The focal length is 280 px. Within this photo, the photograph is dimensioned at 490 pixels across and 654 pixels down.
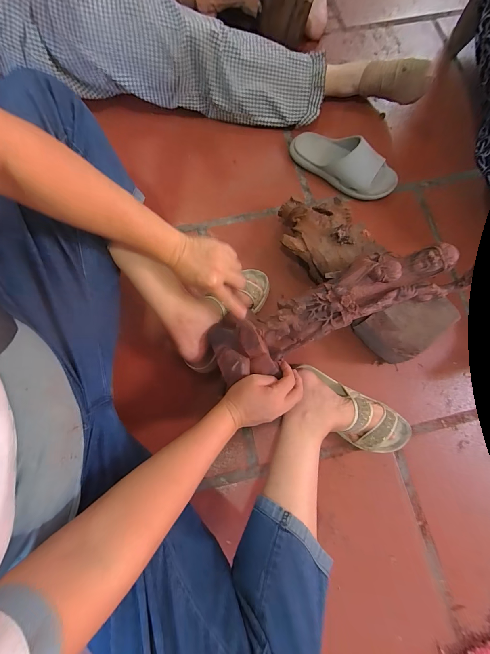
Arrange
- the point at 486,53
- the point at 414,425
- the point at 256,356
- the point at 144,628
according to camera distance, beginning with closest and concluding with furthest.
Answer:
1. the point at 144,628
2. the point at 256,356
3. the point at 414,425
4. the point at 486,53

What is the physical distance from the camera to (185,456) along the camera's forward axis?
32.6 centimetres

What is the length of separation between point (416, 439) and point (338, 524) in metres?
0.21

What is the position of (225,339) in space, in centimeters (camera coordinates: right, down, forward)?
(-3.3, 2.1, 46.4)

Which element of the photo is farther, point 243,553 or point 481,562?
point 481,562

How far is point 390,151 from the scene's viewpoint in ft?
2.32

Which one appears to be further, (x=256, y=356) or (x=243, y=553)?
(x=256, y=356)

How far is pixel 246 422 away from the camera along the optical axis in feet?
1.38

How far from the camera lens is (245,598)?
12.26 inches

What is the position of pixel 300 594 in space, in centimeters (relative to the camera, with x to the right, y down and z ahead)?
(6.0, 28.9, 30.5)

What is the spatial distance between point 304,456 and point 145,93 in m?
0.80

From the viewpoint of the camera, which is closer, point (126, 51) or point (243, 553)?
point (243, 553)

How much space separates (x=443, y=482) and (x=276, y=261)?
0.53m

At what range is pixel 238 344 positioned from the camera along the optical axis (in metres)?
0.46

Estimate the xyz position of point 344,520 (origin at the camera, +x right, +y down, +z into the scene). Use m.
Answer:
(0.176, 0.342, 0.499)

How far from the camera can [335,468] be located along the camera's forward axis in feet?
1.70

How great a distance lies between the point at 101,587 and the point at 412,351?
49.7 centimetres

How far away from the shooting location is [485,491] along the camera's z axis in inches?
19.98

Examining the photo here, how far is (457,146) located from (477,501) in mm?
773

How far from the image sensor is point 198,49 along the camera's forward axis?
0.56 m

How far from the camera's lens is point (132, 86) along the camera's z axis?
61.2 centimetres

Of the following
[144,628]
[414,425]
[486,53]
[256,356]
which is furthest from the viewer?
[486,53]

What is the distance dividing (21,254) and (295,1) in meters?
0.81
